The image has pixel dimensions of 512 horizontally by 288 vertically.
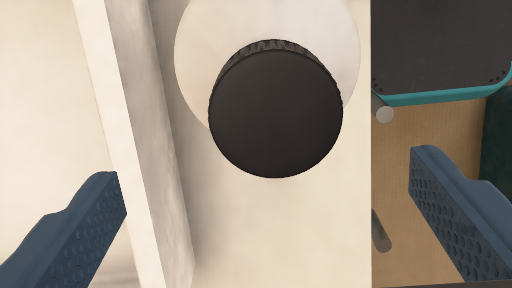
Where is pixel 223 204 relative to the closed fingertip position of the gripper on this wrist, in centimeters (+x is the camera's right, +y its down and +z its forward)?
(-3.5, 4.6, 25.8)

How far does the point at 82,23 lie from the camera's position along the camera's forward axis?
22.4 centimetres

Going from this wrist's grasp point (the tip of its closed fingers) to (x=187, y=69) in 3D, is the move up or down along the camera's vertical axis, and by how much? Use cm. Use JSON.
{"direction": "up", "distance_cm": 4.7}

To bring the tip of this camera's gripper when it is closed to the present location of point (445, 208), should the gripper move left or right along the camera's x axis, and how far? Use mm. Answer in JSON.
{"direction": "right", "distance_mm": 54}

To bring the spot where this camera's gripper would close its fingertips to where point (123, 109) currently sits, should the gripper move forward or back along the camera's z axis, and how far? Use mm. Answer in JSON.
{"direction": "forward", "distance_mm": 78}

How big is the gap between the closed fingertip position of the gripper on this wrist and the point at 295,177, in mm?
251

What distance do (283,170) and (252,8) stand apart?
0.231ft

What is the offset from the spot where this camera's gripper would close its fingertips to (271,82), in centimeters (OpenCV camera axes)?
(0.1, -3.1, -5.0)

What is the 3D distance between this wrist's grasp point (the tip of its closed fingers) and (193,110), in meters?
0.057

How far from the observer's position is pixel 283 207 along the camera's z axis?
422 mm

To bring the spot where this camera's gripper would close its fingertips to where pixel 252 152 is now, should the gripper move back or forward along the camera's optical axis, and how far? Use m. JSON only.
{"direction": "back", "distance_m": 0.042}

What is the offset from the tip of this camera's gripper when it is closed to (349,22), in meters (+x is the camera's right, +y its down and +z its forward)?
(0.038, -0.067, 0.021)

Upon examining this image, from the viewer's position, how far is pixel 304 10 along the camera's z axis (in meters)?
0.163

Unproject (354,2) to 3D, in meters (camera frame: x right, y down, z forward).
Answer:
(0.082, -0.118, 0.353)

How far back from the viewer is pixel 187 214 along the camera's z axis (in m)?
0.425

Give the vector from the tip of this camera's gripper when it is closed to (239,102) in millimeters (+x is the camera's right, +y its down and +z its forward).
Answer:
(-7, -26, -48)

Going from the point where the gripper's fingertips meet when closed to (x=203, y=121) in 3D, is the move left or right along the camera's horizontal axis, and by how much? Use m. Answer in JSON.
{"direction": "left", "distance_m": 0.028}

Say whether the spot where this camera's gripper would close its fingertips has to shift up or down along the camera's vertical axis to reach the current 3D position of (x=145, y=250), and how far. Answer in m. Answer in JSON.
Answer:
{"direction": "down", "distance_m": 0.055}
